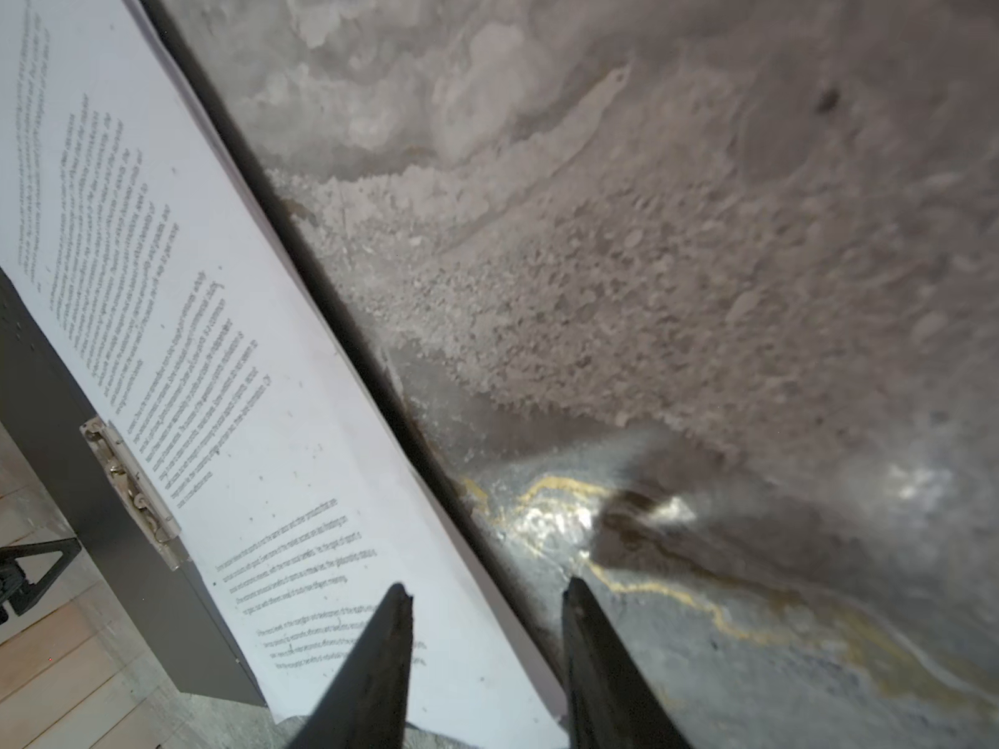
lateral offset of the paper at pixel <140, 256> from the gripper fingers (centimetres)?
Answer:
12.3 cm left, approximately.
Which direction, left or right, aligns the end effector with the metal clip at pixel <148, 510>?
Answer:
The metal clip at pixel <148, 510>? left.
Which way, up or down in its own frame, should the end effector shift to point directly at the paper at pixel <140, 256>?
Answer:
You'd move up.
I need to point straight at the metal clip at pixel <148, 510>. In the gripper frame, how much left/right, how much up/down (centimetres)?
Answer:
You'd move 18.9 cm left and 9.0 cm down.
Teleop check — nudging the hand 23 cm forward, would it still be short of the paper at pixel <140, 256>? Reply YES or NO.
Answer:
NO.
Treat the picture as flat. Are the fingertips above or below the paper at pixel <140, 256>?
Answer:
The fingertips appear below the paper at pixel <140, 256> in the picture.
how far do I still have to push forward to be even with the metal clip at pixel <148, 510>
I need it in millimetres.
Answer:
Close to 121 mm.
